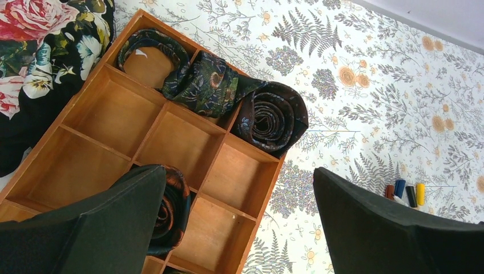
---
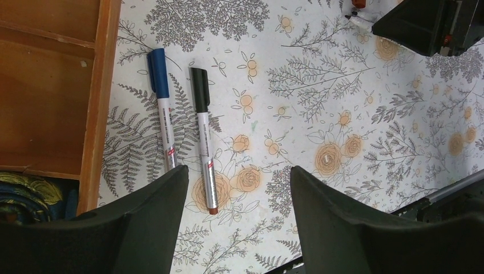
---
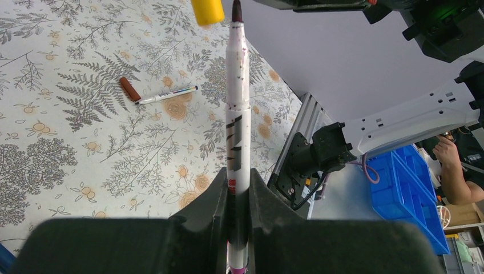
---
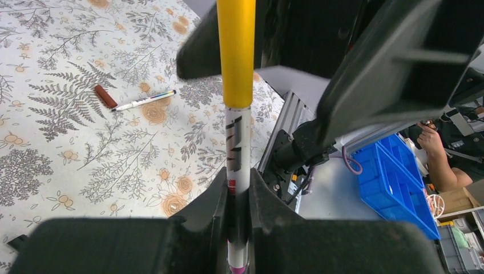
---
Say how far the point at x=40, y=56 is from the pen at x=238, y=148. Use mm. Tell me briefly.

Somewhere around 420 mm.

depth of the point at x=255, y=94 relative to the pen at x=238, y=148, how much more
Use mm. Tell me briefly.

Just about 583 mm.

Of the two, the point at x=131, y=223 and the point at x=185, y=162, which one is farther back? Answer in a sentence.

The more distant is the point at x=185, y=162.

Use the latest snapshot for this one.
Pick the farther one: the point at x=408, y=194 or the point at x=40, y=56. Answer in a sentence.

The farther one is the point at x=408, y=194.

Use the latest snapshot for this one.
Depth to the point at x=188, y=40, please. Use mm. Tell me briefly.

About 99 mm.

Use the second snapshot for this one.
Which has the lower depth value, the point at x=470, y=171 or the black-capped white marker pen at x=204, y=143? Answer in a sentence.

It looks like the black-capped white marker pen at x=204, y=143 is nearer.

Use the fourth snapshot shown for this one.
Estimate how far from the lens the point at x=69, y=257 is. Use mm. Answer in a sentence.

The depth is 31 mm.

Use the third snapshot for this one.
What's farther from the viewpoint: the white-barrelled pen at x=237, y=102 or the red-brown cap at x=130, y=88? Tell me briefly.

The red-brown cap, I'd say.

